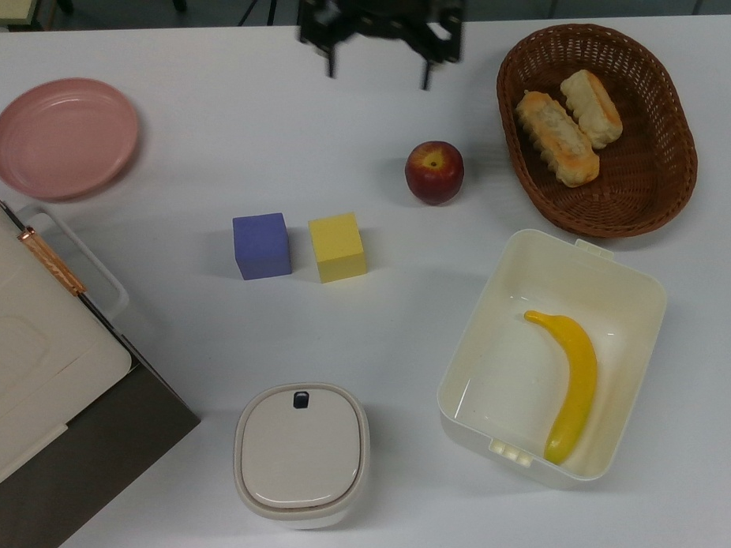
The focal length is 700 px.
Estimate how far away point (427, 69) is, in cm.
66.2
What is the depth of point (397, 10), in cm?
57.0
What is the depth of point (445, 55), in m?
0.650
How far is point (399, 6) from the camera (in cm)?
56.7
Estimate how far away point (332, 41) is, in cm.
63.8
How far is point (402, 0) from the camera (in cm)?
56.2
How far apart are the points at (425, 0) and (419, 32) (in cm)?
4.8
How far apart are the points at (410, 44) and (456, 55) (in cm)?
4.4
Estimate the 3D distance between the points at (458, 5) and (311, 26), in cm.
13.1
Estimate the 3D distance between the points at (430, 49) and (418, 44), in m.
0.017
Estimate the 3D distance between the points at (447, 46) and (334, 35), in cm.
10.2
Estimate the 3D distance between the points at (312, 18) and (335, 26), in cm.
2.3
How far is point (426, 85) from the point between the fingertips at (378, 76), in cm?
5.0
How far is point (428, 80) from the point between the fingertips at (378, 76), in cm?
5.0
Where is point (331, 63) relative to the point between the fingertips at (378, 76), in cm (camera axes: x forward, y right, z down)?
-2.7, -4.3, -0.4
